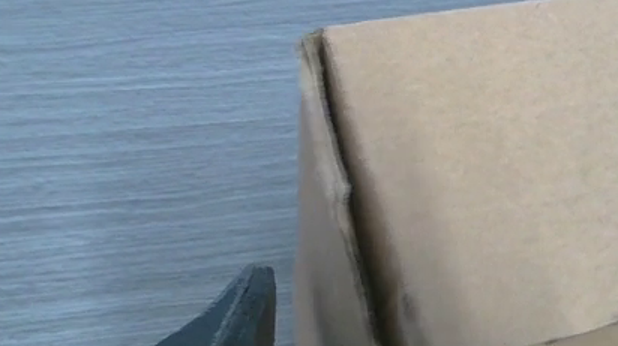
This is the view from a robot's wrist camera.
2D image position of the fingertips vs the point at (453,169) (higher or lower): Lower.
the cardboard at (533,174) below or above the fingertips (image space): Above.
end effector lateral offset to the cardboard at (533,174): 1.3 inches right.
